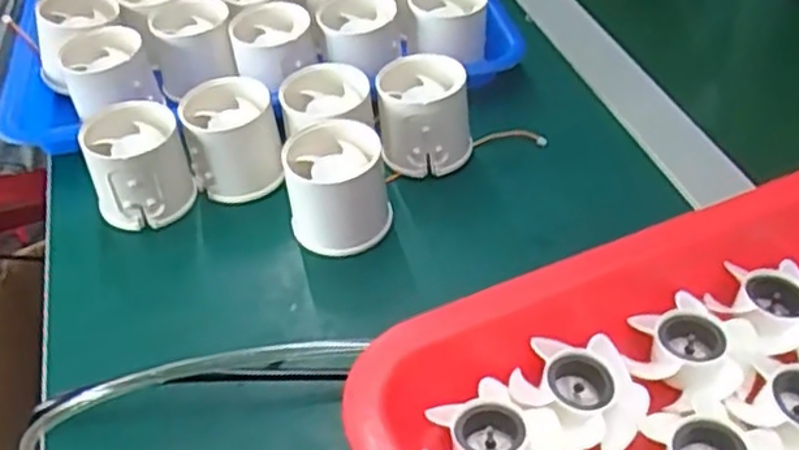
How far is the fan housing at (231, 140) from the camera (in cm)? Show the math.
Opposite edges: (217, 78), (249, 202)
Physical size: about 7.5 cm
Apparent size = sqrt((249 - 217)^2 + (202 - 78)^2) = 128 px
Focal length: about 820 px
Depth = focal length * physical size / apparent size = 820 * 7.5 / 128 = 48.0 cm
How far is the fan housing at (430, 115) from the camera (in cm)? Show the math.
Opposite edges: (422, 53), (422, 178)
Physical size: about 7.4 cm
Apparent size = 178 - 53 = 125 px
Depth = focal length * physical size / apparent size = 820 * 7.4 / 125 = 48.5 cm
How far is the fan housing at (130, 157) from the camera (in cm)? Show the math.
Opposite edges: (117, 103), (156, 229)
Physical size: about 7.5 cm
Apparent size = sqrt((156 - 117)^2 + (229 - 103)^2) = 132 px
Depth = focal length * physical size / apparent size = 820 * 7.5 / 132 = 46.6 cm
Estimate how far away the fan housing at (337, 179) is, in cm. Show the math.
Opposite edges: (337, 119), (337, 257)
Physical size: about 7.5 cm
Apparent size = 257 - 119 = 138 px
Depth = focal length * physical size / apparent size = 820 * 7.5 / 138 = 44.6 cm
